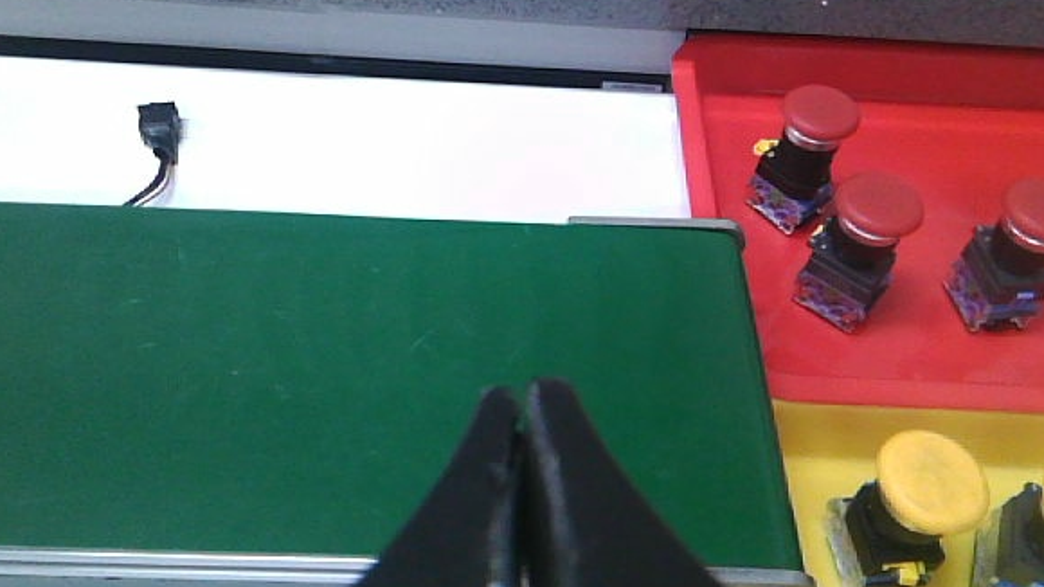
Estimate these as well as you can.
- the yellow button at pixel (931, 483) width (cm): 3.7
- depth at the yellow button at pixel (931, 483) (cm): 30.6
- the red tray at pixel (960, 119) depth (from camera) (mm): 546
